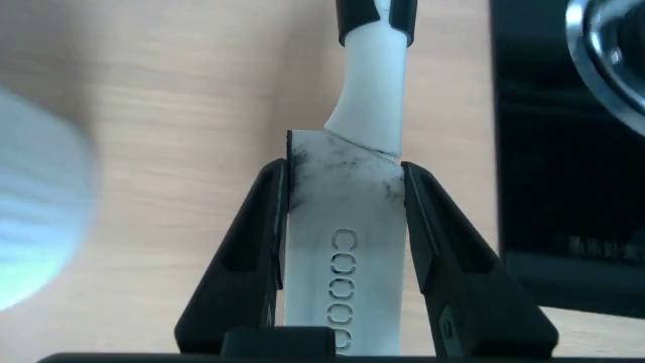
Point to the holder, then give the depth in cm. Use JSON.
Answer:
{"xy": [29, 202], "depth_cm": 22.1}

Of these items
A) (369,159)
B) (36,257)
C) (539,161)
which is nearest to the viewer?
(369,159)

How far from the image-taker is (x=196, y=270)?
0.264 metres

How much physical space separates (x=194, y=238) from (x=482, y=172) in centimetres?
25.6

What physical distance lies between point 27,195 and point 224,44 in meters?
0.214

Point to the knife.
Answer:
(347, 251)

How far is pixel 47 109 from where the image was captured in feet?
1.017

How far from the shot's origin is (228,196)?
0.284 metres

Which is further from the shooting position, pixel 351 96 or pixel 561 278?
pixel 561 278

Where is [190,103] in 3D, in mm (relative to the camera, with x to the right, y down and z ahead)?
(-123, -74, 315)

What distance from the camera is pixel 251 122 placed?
0.309 metres

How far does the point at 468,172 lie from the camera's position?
29.2 cm

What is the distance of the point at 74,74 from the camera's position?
0.323m

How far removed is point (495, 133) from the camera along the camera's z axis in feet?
0.992

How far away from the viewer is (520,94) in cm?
31.2

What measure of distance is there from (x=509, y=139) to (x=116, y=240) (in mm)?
355

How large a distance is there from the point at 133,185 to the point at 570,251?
377mm

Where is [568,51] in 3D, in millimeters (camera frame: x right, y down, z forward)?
(244, -126, 318)
